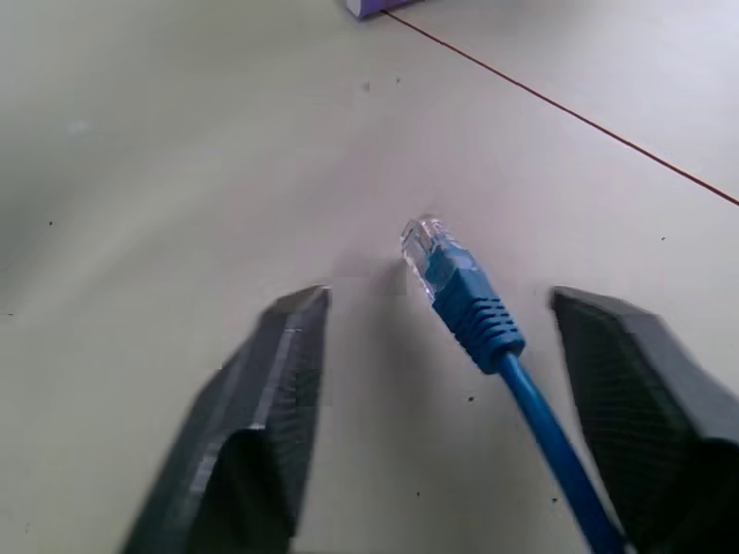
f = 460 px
In camera coordinates, the spot at (509, 345) has a depth of nine centimetres.
In camera coordinates, the spot at (448, 57) has a depth of eighteen centimetres.
In camera coordinates, the spot at (707, 212) has a depth of fourteen centimetres.
In camera coordinates, the spot at (730, 194) has a depth of fifteen centimetres.
In camera coordinates, the spot at (29, 279) has a depth of twelve centimetres.
In camera coordinates, the spot at (517, 191) has a depth of fourteen centimetres.
The distance from the camera to the spot at (262, 337) is seven centimetres.
The spot at (517, 191) lies at a distance from the spot at (509, 345) of about seven centimetres.
